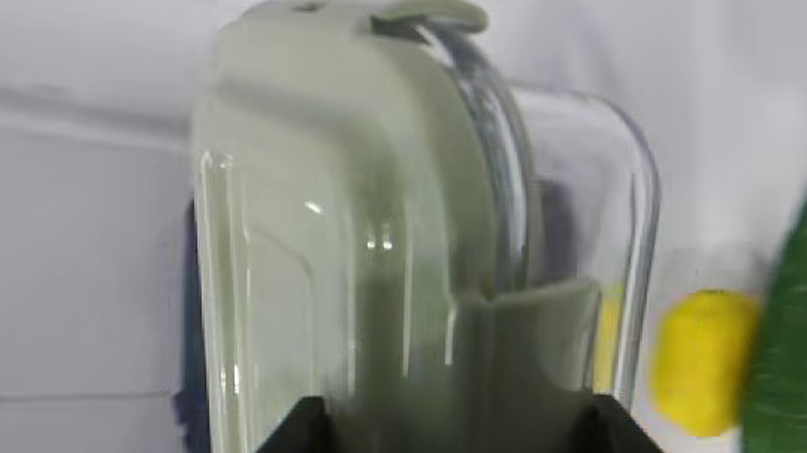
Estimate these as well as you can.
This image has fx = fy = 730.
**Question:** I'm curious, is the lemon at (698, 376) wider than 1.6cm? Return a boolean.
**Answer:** True

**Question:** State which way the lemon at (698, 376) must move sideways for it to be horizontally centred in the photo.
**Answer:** Left

